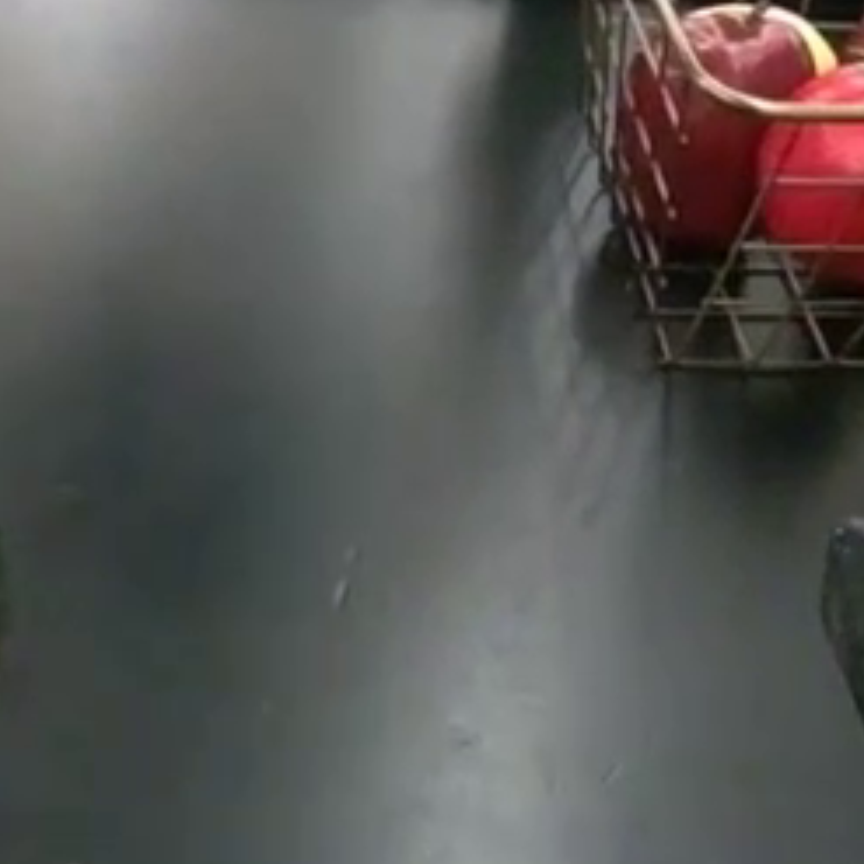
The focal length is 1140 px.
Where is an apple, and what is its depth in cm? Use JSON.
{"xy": [687, 141], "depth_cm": 36.7}
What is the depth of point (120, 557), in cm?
33.3
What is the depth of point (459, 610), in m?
0.32
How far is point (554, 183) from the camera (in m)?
0.46
